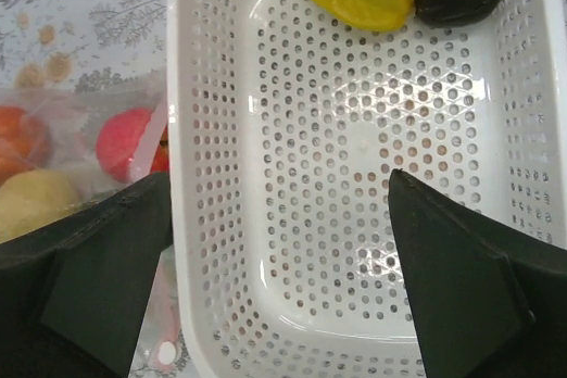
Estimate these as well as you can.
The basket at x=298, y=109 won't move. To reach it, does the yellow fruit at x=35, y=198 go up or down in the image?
up
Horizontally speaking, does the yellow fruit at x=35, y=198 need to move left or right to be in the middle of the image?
right
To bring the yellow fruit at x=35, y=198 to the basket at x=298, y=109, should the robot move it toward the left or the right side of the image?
right
